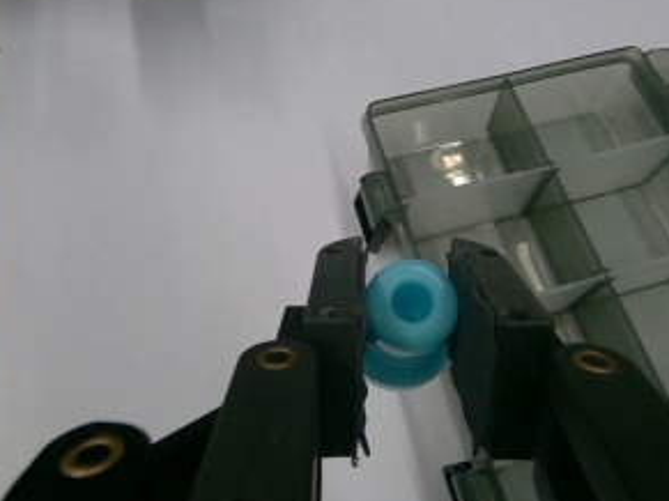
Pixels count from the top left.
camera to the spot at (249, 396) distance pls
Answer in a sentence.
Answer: The scene depth at the spot at (249, 396) is 0.06 metres.
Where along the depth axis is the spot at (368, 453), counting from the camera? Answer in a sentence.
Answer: The depth of the spot at (368, 453) is 0.19 metres.
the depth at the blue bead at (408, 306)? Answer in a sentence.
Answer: The distance between the lens and the blue bead at (408, 306) is 0.10 metres.
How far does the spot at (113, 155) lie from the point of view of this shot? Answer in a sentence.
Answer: The spot at (113, 155) sits 0.26 metres from the camera.
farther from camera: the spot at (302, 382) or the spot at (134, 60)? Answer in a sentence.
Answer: Seen from the camera, of the spot at (302, 382) and the spot at (134, 60) the further one is the spot at (134, 60).
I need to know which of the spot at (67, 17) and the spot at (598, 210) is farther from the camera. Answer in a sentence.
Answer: Depth comparison of the spot at (67, 17) and the spot at (598, 210): the farther is the spot at (67, 17).
